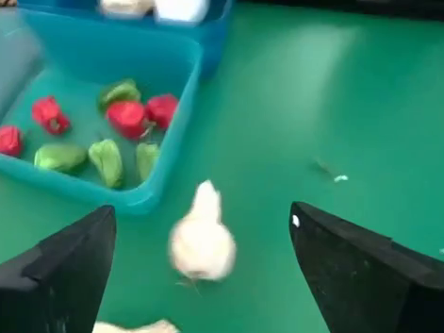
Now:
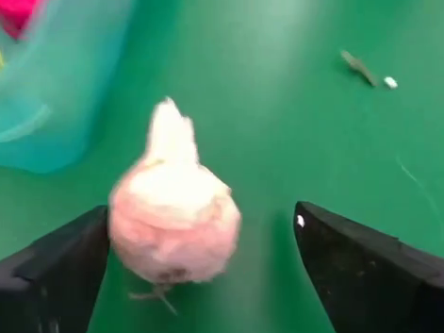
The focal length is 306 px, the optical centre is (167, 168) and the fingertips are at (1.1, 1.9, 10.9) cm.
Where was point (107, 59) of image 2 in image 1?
[170, 157]
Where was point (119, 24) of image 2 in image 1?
[180, 136]
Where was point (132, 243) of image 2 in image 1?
[180, 256]
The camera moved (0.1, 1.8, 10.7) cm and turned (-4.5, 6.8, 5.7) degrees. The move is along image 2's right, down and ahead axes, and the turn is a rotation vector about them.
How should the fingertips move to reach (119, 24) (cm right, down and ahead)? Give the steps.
Same point in image 1: (180, 136)
Lens distortion: small
With the camera's turn undone = (180, 136) rotated by (4.5, -6.8, -5.7) degrees = (139, 112)
Shift in y = 112 - 24 = 88 px
Pixels from centre = 112 - 168 = -56 px
Depth = (focal length * move down - pixels from centre * move ahead) / shift = (306 * 1.8 - (-56) * 10.7) / 88 = (550.8 - (-599.2)) / 88 = 1150 / 88 = 13.1 cm
Right of the camera = (x - centre x) * depth / focal length = (119 - 167) * 13.1 / 306 = -2.1 cm
Down from the camera = (y - centre y) * depth / focal length = (24 - 168) * 13.1 / 306 = -6.2 cm
Offset = (right, down, depth) - fingertips = (-2.1, -6.2, 13.1) - (1.1, 1.9, 10.9) = (-3.2, -8.1, 2.2) cm
Between the fingers? no
